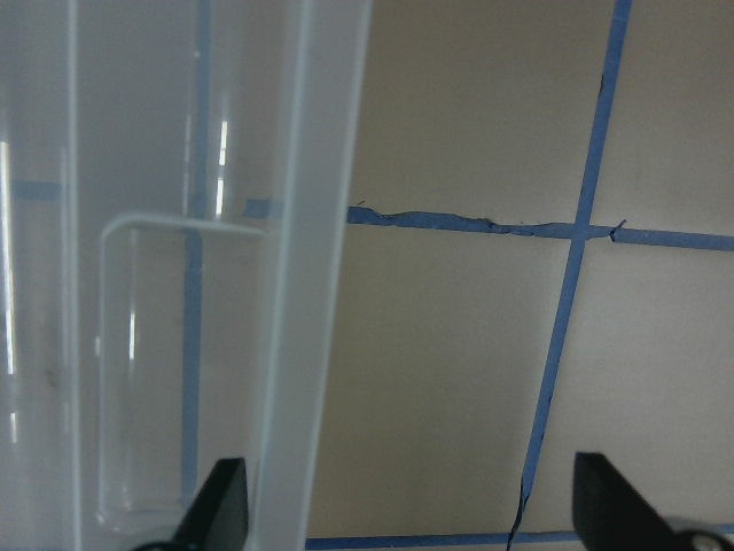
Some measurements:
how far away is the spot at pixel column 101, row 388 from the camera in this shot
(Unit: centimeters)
32.4

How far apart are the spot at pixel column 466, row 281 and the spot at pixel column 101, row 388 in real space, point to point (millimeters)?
236

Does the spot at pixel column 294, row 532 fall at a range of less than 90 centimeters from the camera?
Yes.

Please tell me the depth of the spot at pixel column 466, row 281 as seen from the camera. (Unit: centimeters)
34.1

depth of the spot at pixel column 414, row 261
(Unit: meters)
0.332

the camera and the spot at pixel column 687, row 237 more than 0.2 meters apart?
Yes.

